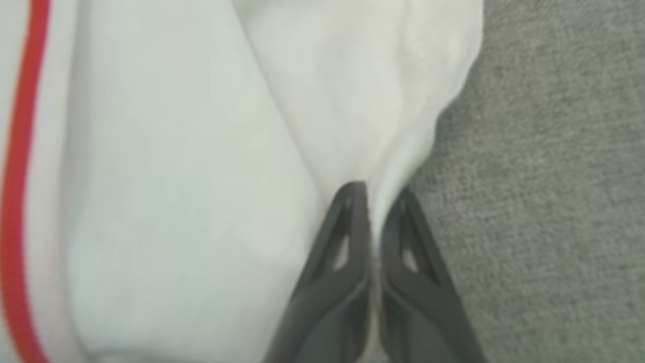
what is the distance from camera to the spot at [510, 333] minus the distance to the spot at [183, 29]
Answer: -0.021 metres
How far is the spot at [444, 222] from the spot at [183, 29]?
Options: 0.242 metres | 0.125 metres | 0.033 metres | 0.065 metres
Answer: 0.065 metres
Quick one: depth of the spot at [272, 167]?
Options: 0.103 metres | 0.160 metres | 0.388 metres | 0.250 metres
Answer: 0.103 metres
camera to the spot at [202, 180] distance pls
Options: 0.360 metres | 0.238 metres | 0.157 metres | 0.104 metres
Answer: 0.104 metres
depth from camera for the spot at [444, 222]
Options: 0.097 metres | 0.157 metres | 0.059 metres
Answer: 0.097 metres
